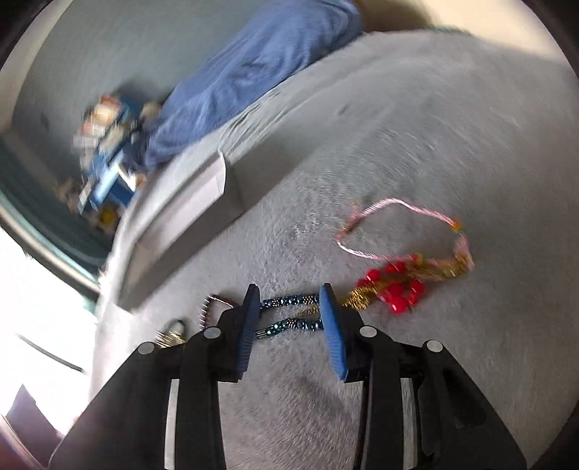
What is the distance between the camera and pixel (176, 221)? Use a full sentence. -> The distance from the camera to pixel (176, 221) is 39.8 cm.
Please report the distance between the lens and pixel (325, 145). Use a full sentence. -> Measured from the camera, pixel (325, 145) is 25.0 cm away.
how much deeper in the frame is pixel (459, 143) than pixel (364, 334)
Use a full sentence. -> Taking pixel (364, 334) as the reference, pixel (459, 143) is farther away by 6.4 cm.
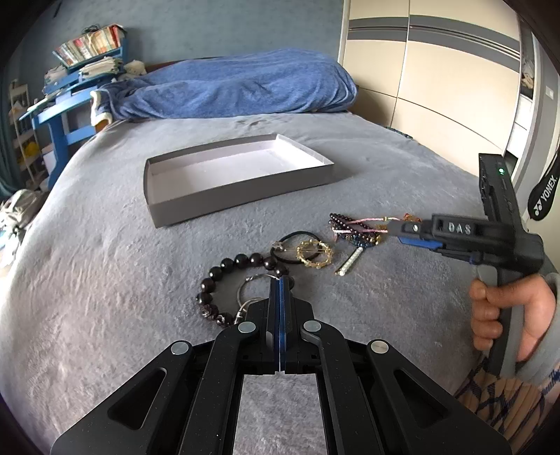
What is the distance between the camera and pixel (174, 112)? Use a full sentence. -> The distance from the camera to pixel (174, 112) is 80.1 cm.
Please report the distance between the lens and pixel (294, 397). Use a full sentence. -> Measured from the camera, pixel (294, 397) is 11.9 cm away.
